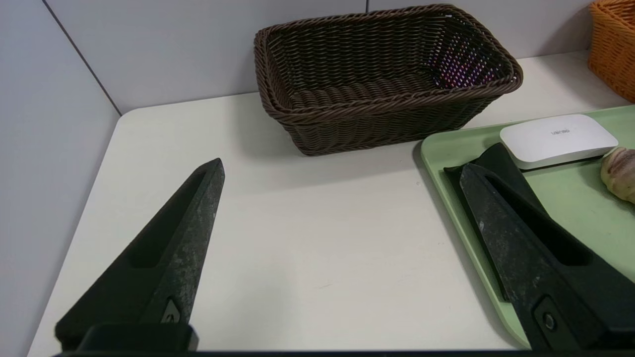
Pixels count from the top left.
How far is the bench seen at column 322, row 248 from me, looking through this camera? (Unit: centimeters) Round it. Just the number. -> 34
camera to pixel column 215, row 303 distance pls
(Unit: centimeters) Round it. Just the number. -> 31
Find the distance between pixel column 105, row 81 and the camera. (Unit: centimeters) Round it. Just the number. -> 47
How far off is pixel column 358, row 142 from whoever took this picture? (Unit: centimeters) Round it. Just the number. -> 41
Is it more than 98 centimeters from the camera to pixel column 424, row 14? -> no
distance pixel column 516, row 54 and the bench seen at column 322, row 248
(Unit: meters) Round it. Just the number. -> 0.49
